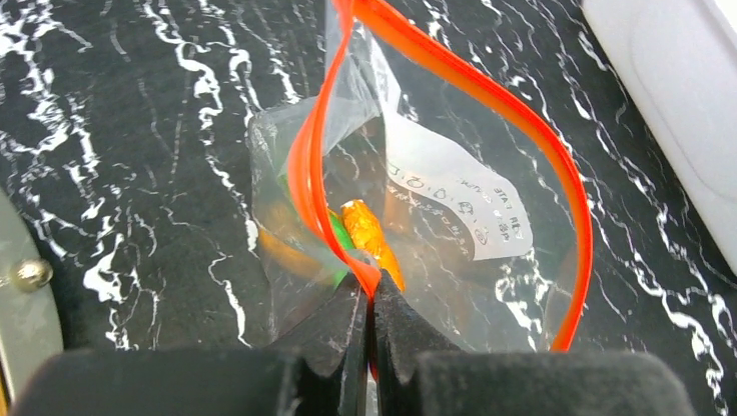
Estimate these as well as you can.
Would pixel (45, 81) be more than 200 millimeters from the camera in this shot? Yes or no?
Yes

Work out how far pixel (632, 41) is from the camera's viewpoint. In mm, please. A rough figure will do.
Approximately 443 millimeters.

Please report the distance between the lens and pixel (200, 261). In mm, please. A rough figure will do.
The depth is 367 millimeters.

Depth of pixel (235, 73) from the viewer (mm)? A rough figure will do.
430 millimeters, roughly.

